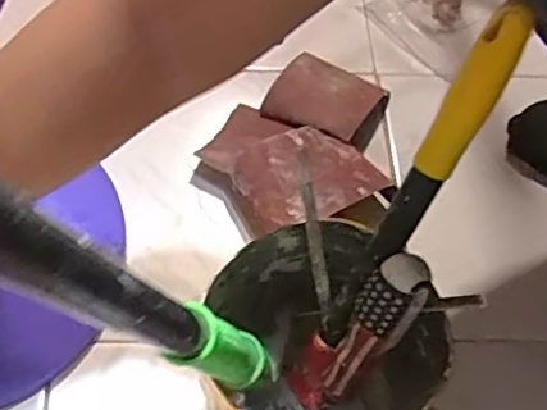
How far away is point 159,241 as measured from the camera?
0.621 m

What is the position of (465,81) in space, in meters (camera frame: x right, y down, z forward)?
(0.103, -0.066, 0.385)

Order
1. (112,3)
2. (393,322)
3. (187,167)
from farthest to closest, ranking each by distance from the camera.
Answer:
(187,167) > (393,322) > (112,3)

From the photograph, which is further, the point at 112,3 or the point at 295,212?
the point at 295,212

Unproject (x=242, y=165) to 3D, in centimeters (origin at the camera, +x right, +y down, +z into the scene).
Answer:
(-2.8, -3.5, 63.9)

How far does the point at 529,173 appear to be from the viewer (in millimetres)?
698

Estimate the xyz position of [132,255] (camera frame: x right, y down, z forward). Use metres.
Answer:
(-0.121, 0.043, 0.608)

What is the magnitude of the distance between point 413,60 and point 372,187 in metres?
0.225

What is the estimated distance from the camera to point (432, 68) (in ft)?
2.581

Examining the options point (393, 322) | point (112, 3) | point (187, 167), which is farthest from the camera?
point (187, 167)

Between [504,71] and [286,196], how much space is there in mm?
264

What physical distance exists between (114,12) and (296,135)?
0.319m

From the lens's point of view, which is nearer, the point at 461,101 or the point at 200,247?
the point at 461,101

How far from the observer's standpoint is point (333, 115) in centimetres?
68.7

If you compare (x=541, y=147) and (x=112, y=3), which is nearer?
(x=112, y=3)

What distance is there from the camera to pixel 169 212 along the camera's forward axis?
25.02 inches

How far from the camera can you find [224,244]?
63.9cm

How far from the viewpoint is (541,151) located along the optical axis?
2.300ft

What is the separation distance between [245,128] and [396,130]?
0.502 feet

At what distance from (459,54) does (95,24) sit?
0.527m

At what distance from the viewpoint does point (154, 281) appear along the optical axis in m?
0.603

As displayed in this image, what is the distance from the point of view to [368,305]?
1.433 ft

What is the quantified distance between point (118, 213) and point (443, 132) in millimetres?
318
